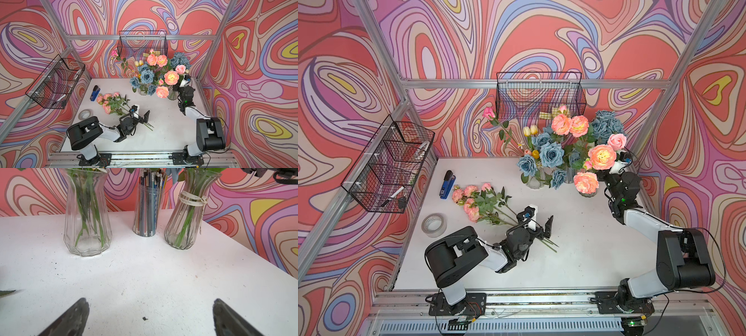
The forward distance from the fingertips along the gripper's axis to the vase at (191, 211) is 27.2 cm.
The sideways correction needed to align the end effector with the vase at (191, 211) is 11.9 cm right.
